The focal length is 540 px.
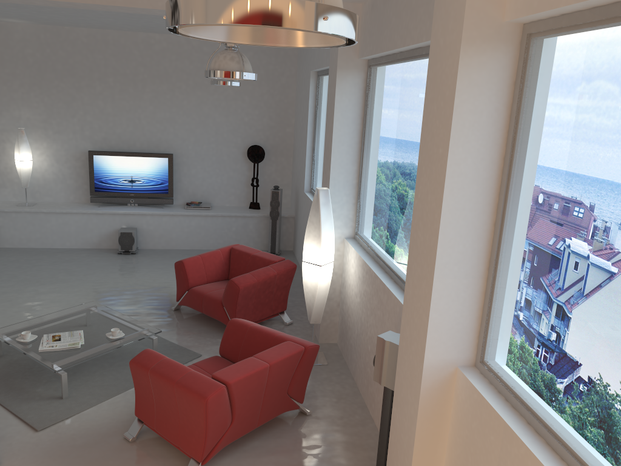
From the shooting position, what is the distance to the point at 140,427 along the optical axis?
162 inches

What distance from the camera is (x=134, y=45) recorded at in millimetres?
8804

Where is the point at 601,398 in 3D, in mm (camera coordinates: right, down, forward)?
(1111, 634, 2054)

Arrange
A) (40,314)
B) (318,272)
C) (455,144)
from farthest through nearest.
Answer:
(40,314) > (318,272) > (455,144)

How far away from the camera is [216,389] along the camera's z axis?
3512 millimetres

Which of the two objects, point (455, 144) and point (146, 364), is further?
point (146, 364)

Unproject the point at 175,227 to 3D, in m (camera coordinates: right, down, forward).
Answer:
(-2.27, -0.09, 9.05)

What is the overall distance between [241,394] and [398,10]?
120 inches

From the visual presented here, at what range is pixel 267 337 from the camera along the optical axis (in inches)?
174

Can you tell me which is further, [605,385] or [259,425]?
[259,425]

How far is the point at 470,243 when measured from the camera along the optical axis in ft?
9.23

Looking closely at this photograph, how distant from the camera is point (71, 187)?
919 centimetres

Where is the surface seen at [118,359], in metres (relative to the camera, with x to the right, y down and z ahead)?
(-1.89, 1.24, 5.29)

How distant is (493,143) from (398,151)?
1.74 meters

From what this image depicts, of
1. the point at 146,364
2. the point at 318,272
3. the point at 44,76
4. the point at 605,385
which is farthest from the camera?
the point at 44,76

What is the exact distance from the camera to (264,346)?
14.5 feet

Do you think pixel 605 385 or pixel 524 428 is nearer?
pixel 605 385

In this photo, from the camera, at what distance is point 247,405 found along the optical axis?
3835 millimetres

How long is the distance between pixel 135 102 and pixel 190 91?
0.93 m

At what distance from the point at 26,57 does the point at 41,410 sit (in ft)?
21.0

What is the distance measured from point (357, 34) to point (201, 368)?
12.6 feet

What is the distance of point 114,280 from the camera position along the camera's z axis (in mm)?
7481

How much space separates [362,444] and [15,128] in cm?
775
